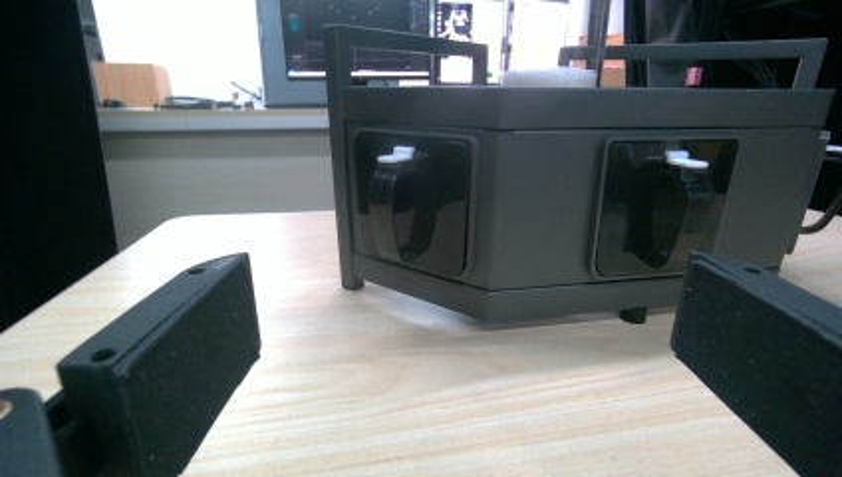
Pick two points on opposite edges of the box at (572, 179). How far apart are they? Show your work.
Real size ≈ 26.0 cm
Edges: (332, 172), (812, 186)
Apparent size = √((812 - 332)² + (186 - 172)²) = 480 px
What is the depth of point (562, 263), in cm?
20.4
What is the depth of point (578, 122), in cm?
18.6
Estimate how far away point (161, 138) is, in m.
1.426
